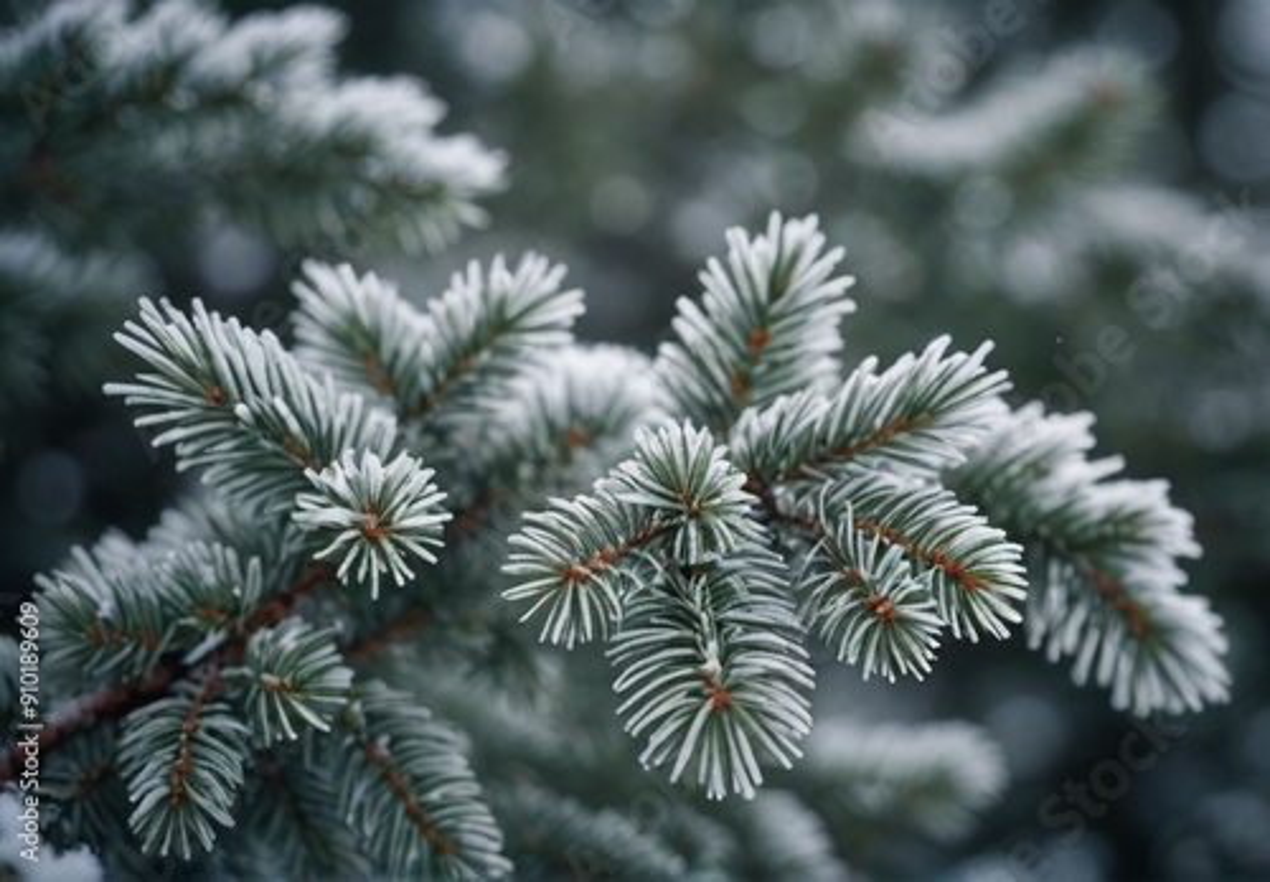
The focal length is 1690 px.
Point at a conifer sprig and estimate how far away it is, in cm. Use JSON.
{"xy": [1101, 563], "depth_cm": 40.9}
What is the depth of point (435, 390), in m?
0.411
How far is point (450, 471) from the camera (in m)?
0.421
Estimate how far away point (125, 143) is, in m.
0.501
